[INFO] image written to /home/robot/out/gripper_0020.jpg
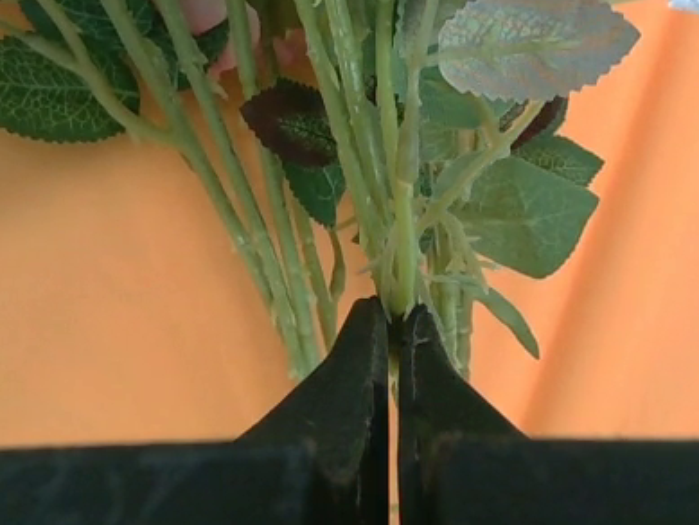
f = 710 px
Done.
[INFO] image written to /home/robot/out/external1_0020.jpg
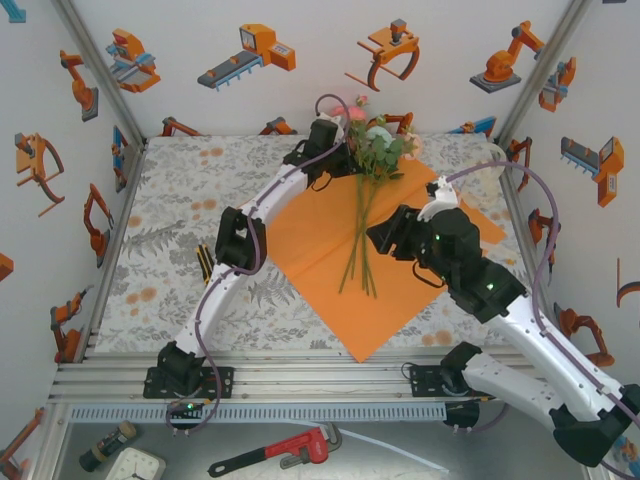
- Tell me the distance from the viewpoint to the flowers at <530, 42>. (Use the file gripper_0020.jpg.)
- About 12.2 centimeters.
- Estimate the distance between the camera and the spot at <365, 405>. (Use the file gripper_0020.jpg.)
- About 9.2 centimeters.
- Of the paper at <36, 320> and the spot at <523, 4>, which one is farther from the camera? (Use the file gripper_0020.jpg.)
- The paper at <36, 320>.
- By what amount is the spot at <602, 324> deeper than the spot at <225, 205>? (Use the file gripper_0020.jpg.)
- About 11.0 centimeters.
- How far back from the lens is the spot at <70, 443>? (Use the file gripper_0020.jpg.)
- About 17.5 centimeters.
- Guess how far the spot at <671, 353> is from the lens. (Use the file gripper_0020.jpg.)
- About 31.8 centimeters.
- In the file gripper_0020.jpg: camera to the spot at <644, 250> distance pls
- About 30.3 centimeters.
